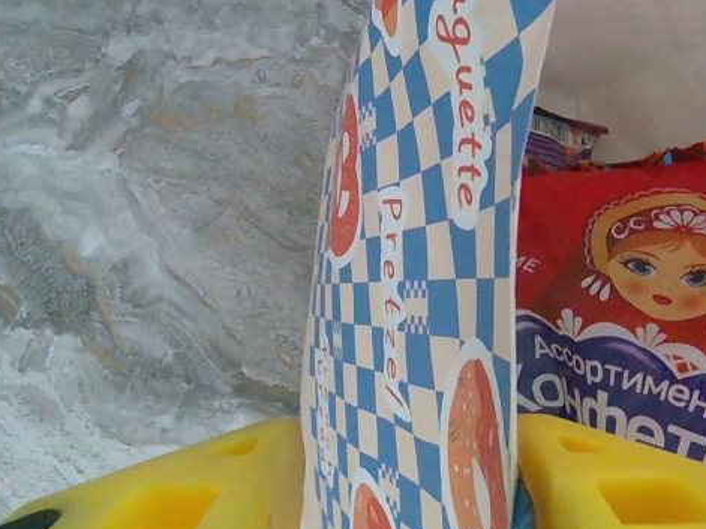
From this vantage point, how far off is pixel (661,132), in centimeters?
29.7 cm
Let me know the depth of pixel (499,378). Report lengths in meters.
0.080 m
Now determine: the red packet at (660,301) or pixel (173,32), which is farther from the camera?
Pixel (173,32)
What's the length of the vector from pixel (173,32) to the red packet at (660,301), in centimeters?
28.3 cm
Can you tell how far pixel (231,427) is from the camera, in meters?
0.331 m
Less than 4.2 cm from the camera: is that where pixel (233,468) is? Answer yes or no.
No
